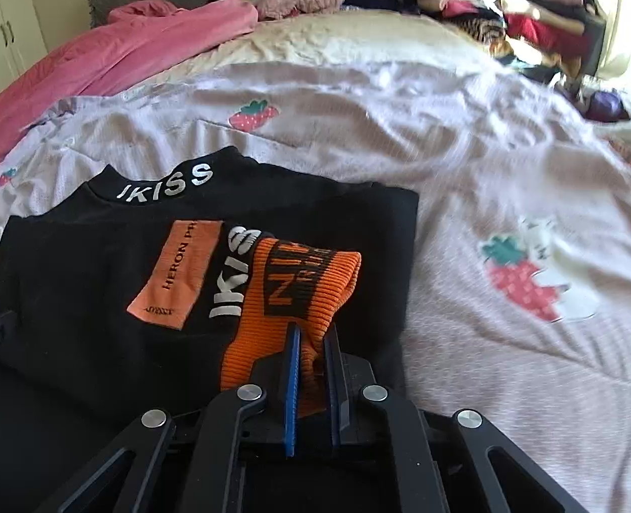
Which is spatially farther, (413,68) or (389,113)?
(413,68)

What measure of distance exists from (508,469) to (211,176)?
24.9 cm

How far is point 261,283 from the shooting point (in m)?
0.14

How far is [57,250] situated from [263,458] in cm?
23.3

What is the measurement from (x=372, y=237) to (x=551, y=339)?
123 mm

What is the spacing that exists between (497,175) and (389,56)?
47.3 centimetres

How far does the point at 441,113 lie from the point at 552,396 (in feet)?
0.95

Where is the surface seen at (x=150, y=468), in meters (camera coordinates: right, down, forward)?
(-0.034, 0.044, 0.046)

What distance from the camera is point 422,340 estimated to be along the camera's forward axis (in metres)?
0.15

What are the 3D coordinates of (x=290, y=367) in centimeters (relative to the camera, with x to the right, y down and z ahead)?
(-0.7, 3.3, 8.8)

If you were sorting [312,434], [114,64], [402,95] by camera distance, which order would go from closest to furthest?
[312,434] → [402,95] → [114,64]

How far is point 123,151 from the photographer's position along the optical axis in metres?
0.29

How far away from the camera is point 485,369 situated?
0.424ft

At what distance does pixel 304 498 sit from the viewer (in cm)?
9.7

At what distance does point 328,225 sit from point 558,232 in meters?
0.18

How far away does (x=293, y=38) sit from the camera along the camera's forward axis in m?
0.68

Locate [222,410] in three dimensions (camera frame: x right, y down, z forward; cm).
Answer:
(-2.3, 3.8, 6.6)

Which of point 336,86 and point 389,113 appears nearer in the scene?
point 389,113

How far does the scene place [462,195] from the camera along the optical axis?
206mm

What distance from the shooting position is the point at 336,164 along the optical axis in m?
0.24

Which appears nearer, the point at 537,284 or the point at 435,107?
the point at 537,284

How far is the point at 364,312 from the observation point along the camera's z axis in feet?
0.48

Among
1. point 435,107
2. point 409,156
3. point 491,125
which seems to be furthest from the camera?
point 435,107
